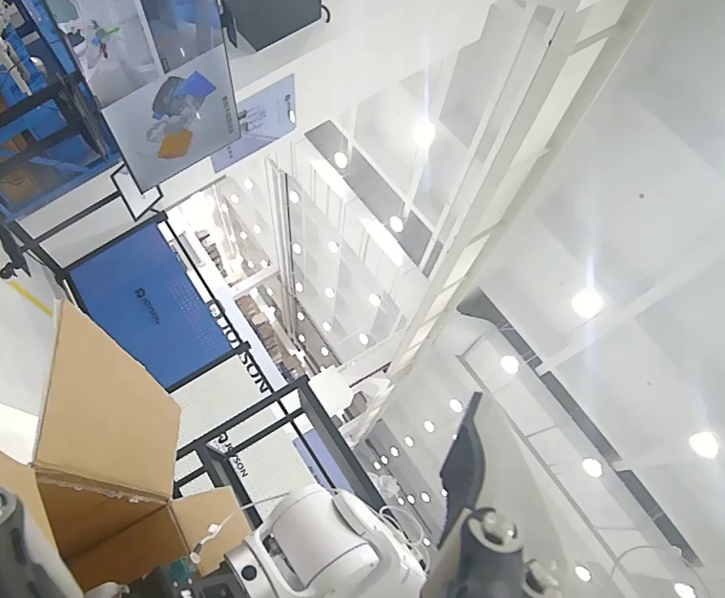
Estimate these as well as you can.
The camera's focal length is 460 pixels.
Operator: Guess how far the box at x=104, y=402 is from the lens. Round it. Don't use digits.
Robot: thirty-three centimetres
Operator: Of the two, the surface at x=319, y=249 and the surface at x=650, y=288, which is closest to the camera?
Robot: the surface at x=650, y=288
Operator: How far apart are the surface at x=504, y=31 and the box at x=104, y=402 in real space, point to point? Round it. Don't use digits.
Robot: five hundred twenty-four centimetres
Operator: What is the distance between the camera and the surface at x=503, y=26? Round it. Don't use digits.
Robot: four hundred seventy-five centimetres
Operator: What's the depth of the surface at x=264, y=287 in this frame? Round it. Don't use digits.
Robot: six hundred sixty-two centimetres
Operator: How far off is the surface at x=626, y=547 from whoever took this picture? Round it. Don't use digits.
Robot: five hundred ninety-one centimetres
